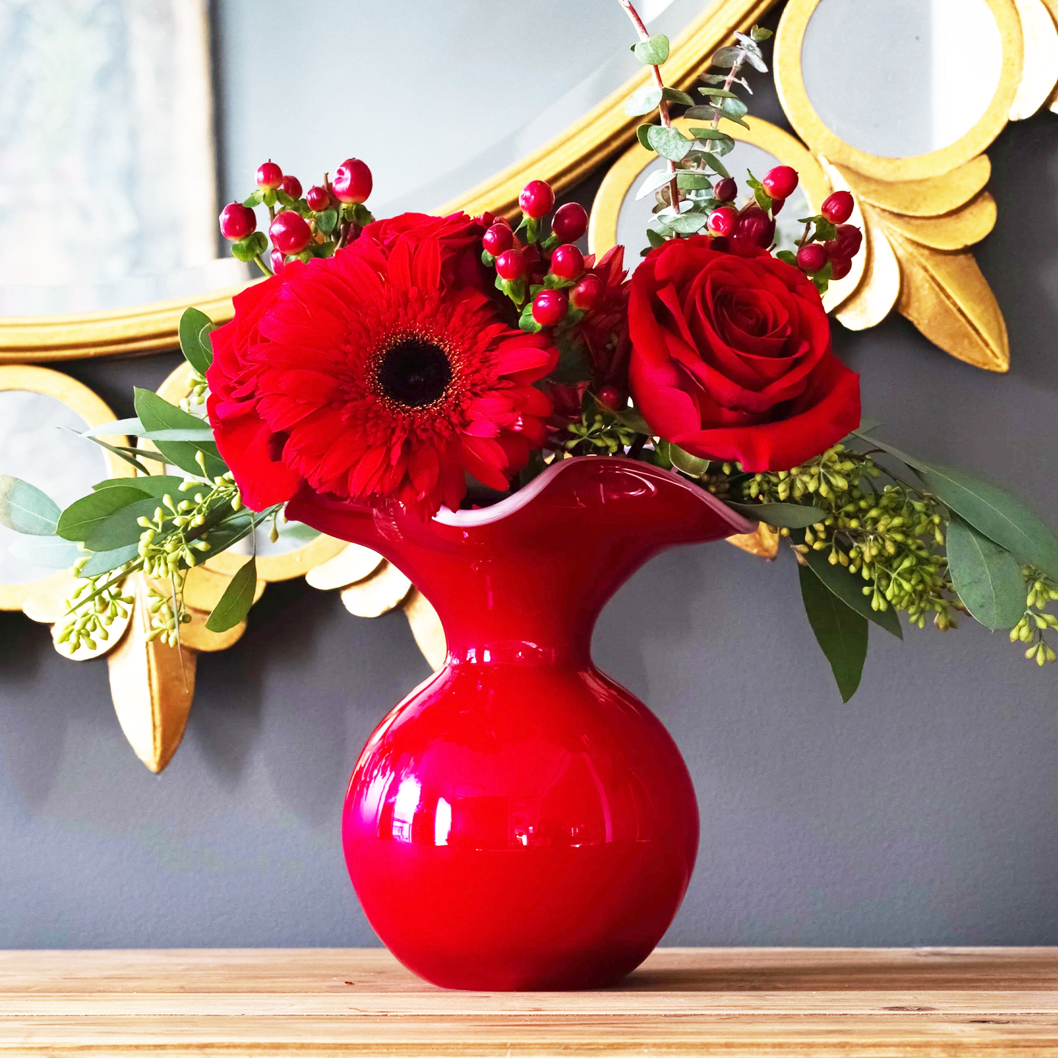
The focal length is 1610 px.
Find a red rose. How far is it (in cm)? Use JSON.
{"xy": [737, 355], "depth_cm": 48.8}
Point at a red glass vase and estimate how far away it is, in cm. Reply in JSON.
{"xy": [526, 741], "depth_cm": 52.6}
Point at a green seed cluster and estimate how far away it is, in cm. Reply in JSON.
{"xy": [872, 531], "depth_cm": 56.6}
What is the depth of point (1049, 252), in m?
0.713
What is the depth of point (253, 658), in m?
0.726
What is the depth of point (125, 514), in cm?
58.5
